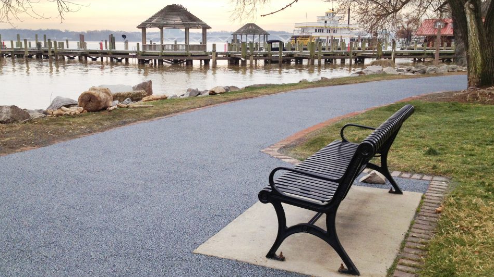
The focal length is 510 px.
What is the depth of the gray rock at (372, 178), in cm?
572.3
